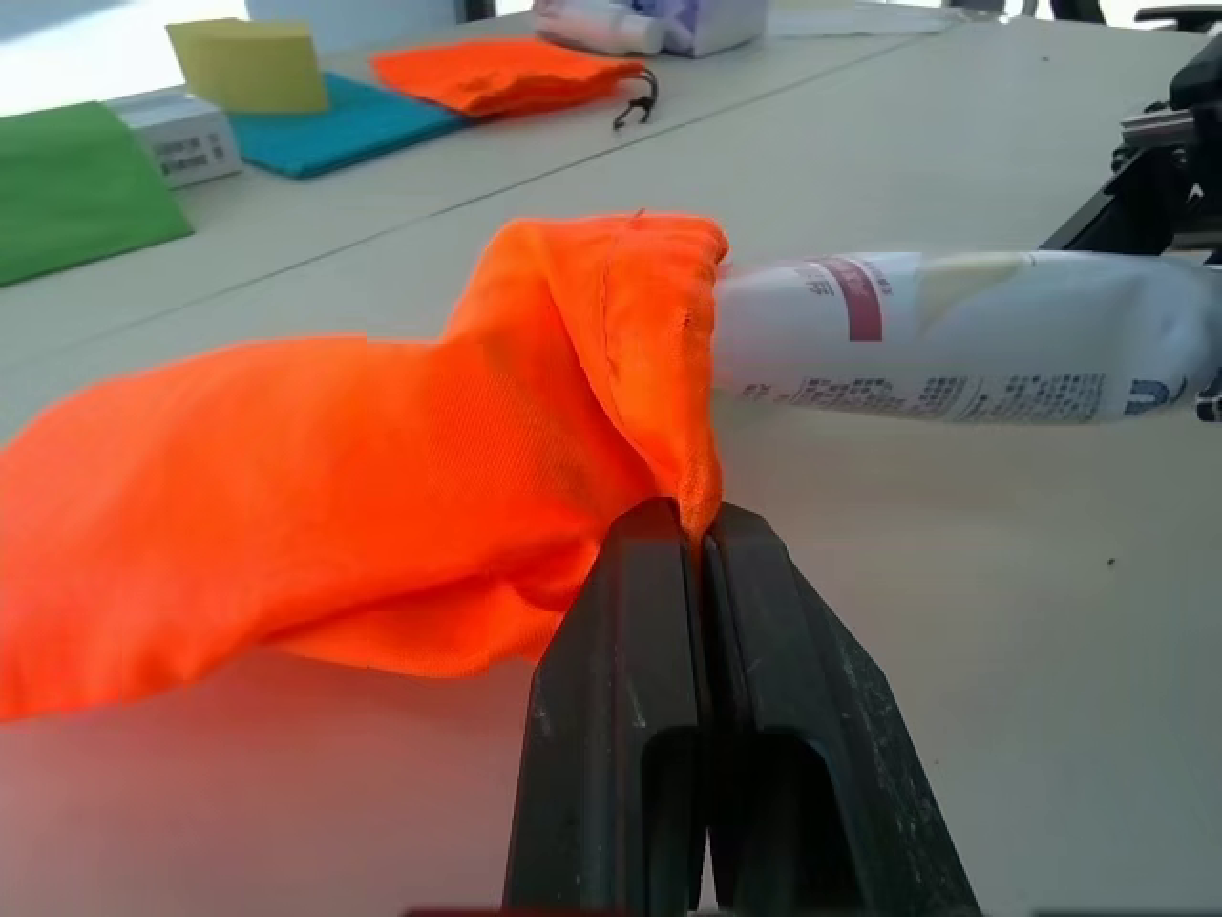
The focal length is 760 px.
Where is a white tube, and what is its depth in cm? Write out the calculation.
Position in the image: (1033, 335)
Opposite edges: (968, 255), (968, 421)
Size in pixels = 421 - 255 = 166 px
Real size ≈ 3.2 cm
Distance = focal length · real size / size in pixels = 760 · 3.2 / 166 = 14.7 cm
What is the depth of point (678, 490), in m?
0.093
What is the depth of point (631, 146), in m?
0.439
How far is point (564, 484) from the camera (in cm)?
11.1
